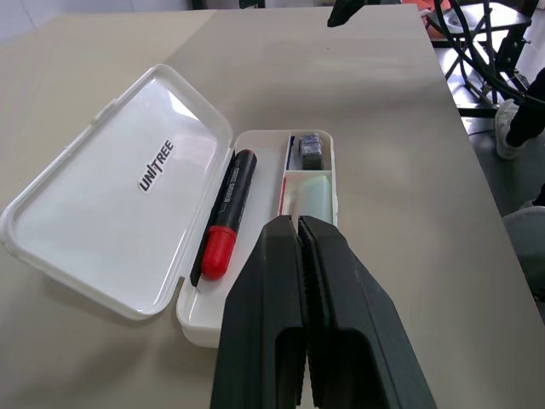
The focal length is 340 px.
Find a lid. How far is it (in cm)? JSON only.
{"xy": [111, 221], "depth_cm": 18.2}
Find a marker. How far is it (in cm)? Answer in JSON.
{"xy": [222, 232], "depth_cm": 21.2}
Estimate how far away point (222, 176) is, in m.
0.260
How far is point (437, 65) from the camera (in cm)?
42.0
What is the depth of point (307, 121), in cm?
34.3
